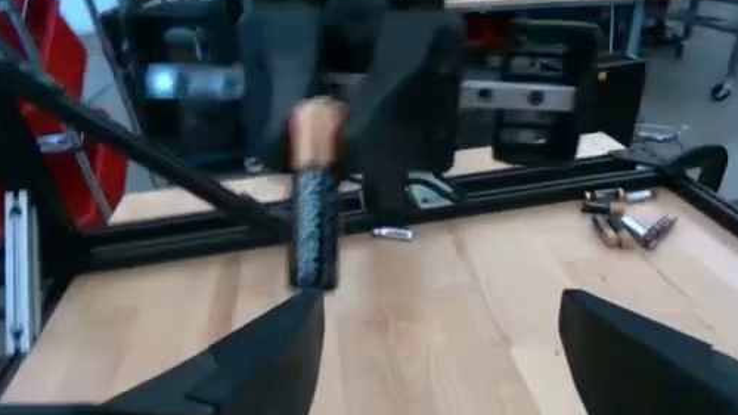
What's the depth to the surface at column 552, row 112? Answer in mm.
About 193 millimeters from the camera.
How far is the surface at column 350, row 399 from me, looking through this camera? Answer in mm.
369 millimeters, roughly.
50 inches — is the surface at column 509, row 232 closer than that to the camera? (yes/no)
yes
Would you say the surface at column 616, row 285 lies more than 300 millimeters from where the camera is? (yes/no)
yes
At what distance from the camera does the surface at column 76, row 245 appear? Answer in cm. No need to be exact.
Around 53 centimeters.
